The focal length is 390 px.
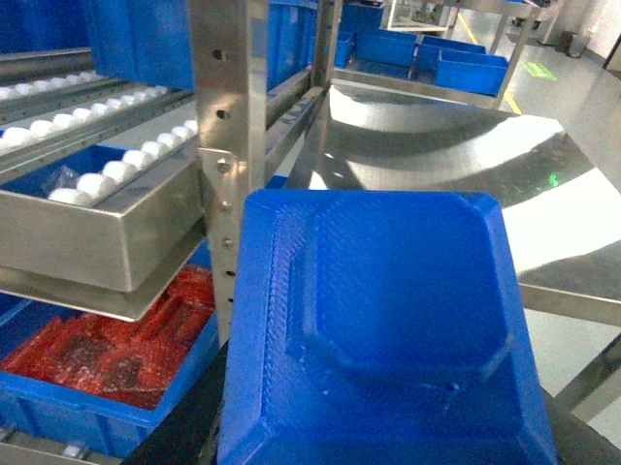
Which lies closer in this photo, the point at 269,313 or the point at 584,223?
the point at 269,313

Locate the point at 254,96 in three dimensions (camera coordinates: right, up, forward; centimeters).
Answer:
(-5.5, 12.6, 33.6)

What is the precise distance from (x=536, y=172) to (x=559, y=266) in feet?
0.900

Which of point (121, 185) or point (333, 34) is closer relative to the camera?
point (121, 185)

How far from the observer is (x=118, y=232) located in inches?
10.39

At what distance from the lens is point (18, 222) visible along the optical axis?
0.885 ft

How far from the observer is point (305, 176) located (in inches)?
23.34

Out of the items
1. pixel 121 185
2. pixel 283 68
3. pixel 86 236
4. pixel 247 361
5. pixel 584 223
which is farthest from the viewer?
pixel 283 68

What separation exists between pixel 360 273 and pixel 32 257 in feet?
1.013

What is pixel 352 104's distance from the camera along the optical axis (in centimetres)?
86.6

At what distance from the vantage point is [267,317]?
0.062 meters

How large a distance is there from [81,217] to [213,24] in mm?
171

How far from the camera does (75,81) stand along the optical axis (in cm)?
68.0

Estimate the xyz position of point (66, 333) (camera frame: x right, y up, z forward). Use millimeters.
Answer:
(-464, -168, 718)

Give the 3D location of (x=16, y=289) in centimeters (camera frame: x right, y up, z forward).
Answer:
(-24.1, -3.7, 31.2)

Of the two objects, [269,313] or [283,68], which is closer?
[269,313]

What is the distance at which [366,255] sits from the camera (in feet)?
0.206

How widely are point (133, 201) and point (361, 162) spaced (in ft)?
1.450

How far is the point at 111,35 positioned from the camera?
67.6 centimetres

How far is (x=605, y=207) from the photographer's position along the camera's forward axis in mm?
623

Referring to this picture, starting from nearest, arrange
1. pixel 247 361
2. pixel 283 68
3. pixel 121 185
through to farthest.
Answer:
pixel 247 361 < pixel 121 185 < pixel 283 68

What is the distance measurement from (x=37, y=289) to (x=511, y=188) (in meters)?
0.643

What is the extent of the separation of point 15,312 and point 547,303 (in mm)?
826
